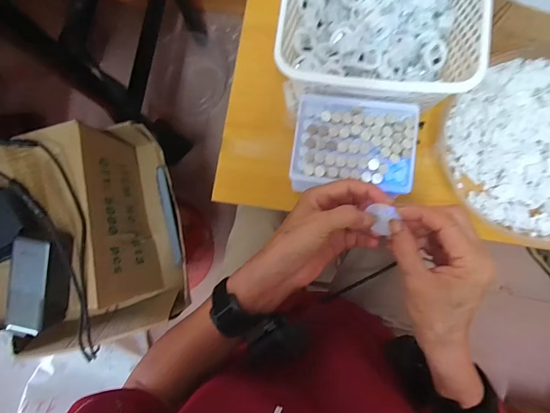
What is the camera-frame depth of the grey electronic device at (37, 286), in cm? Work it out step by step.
Opposite edges: (32, 234), (22, 337)
Real size across the line of sight ≈ 13.7 cm
Apparent size = √((32 − 22)² + (337 − 234)²) = 103 px
Focal length ≈ 340 px
Distance from the camera = focal length × real size / apparent size = 340 × 13.7 / 103 = 45.2 cm
